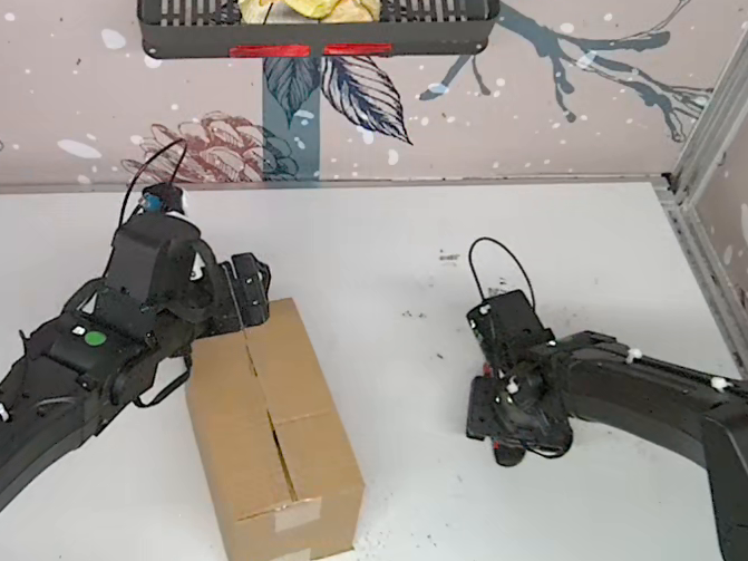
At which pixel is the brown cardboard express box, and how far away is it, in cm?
(287, 476), 76.3 cm
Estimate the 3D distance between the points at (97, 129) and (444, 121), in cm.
51.6
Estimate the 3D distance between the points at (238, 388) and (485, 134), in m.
0.616
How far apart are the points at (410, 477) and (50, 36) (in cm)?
72.9
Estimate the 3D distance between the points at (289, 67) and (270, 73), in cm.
2.8
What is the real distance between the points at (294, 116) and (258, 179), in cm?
12.3
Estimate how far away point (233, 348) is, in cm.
85.9
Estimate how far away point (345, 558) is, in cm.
86.7
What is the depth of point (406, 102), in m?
1.179
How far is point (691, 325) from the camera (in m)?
1.082
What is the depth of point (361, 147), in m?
1.251
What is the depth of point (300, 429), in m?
0.800
